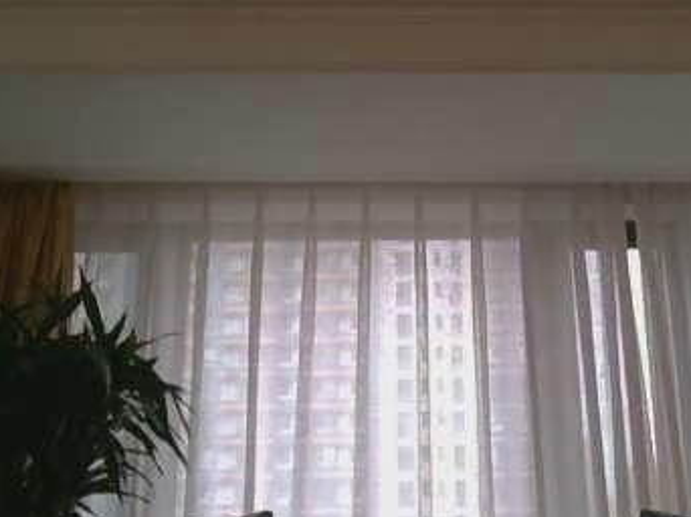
Question: Is point [120, 1] in front of point [85, 172], as seen from the camera?
1: No 2: Yes
Answer: 2: Yes

Question: Distance of point [433, 493] from the lens?
1: 250 centimeters 2: 137 centimeters 3: 75 centimeters
Answer: 1: 250 centimeters

Question: What's the distance to point [447, 477] from the camera position?
1: 252 centimeters 2: 126 centimeters
Answer: 1: 252 centimeters

Question: what depth is point [328, 285] at
1: 278 centimeters 2: 1522 centimeters 3: 490 centimeters 4: 863 centimeters
Answer: 1: 278 centimeters

Question: Find the depth of point [534, 289].
1: 155 centimeters 2: 484 centimeters 3: 274 centimeters 4: 855 centimeters
Answer: 3: 274 centimeters

